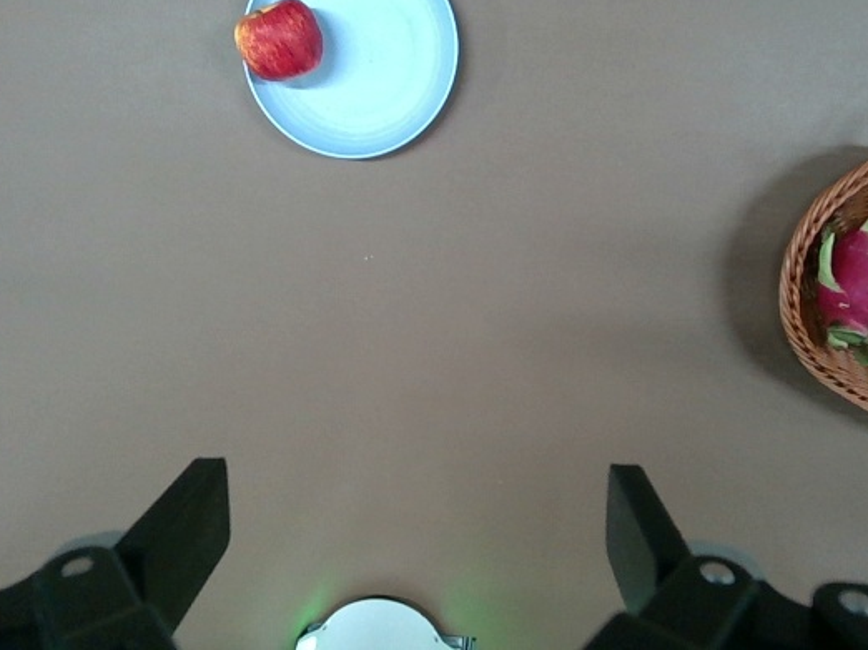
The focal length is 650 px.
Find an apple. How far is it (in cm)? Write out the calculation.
Pixel: (278, 35)
Endpoints: (243, 58), (318, 25)
Size in the image = √((318 − 243)² + (58 − 25)²) = 82 px
Actual size ≈ 7.0 cm
Depth = focal length × actual size ÷ size in the image = 650 × 7.0 ÷ 82 = 55.5 cm
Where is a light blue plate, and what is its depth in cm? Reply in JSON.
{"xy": [381, 83], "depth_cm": 60.7}
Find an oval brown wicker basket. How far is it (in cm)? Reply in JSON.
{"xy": [847, 201], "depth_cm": 56.9}
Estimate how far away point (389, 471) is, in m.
0.691
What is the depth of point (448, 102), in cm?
61.5
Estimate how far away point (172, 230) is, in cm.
64.7
